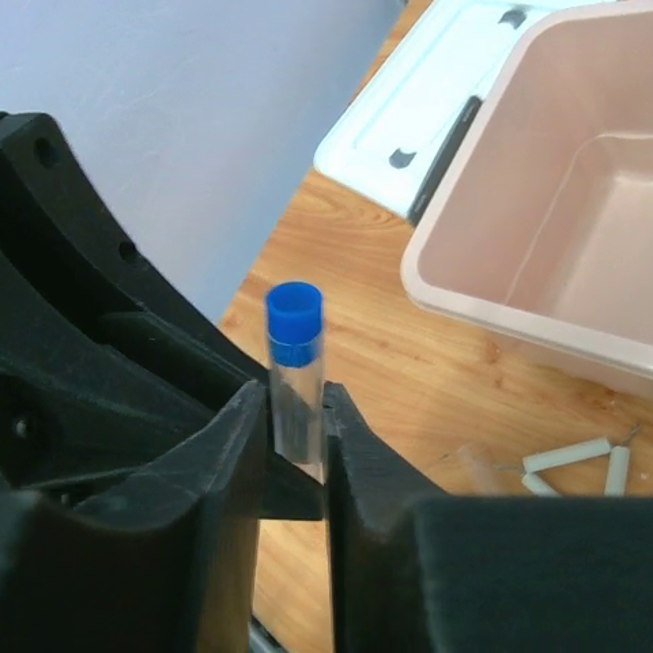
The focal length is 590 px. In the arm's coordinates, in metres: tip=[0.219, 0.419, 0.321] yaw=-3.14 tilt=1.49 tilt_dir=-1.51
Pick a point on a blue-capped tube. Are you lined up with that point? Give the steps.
Blue-capped tube: pixel (293, 298)
Where the gripper would land if it went straight down: (599, 586)
Gap right in the picture ≈ 0.019 m, ignoring height (the point only appears left of the landing spot because of the viewpoint)
Gap up in the picture ≈ 0.008 m
Picture right, in the arm's axes = (cos(yaw), sin(yaw)) = (cos(-3.14), sin(-3.14)) = (-1.000, -0.002)
Picture up, in the arm's axes = (-sin(yaw), cos(yaw)) = (0.002, -1.000)
Move = gap right * picture right + gap up * picture up = 0.019 * (-1.000, -0.002) + 0.008 * (0.002, -1.000) = (-0.019, -0.008) m
New position = tip + move = (0.219, 0.419) + (-0.019, -0.008) = (0.200, 0.411) m
Length of the move = sqrt((-0.019)^2 + (-0.008)^2) = 0.021 m
Lined up (within 0.02 m)? 0.021 >= 0.02, so no
